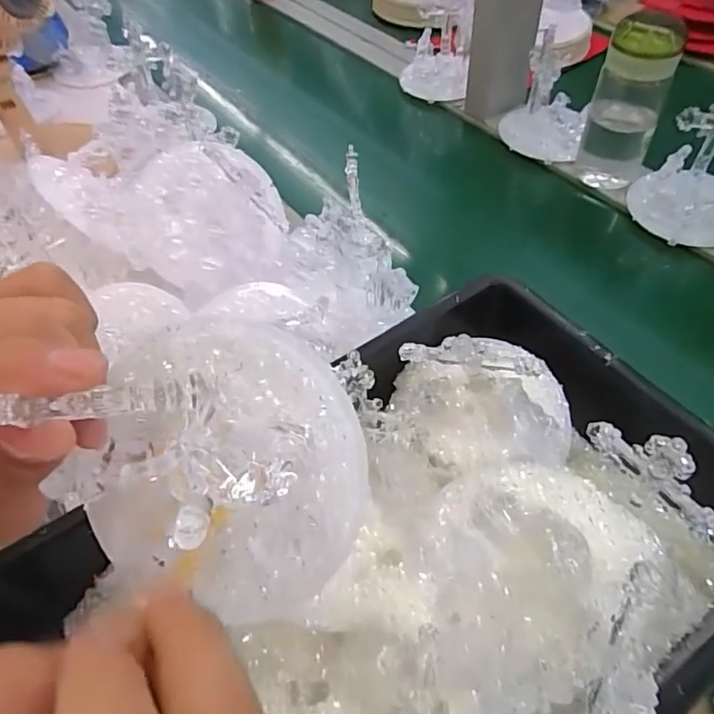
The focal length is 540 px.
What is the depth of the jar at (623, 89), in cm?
58.9
